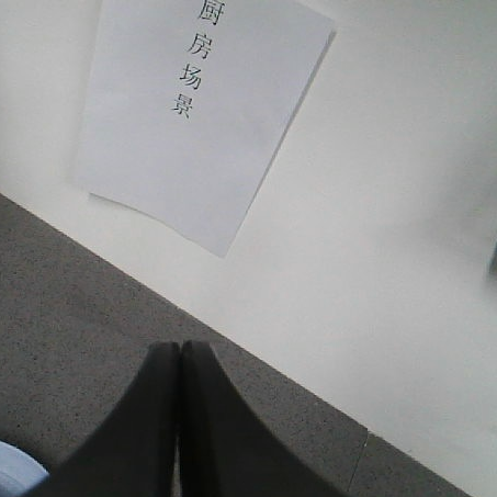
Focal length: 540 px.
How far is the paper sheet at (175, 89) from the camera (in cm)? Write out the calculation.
Physical size ≈ 21.2 cm
Opposite edges: (95, 51), (280, 140)
Size in the image = √((280 − 95)² + (140 − 51)²) = 205 px
Depth = focal length × physical size ÷ size in the image = 540 × 21.2 ÷ 205 = 55.8 cm
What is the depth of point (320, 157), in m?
0.52
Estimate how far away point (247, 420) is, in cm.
8.5
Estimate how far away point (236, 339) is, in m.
0.70
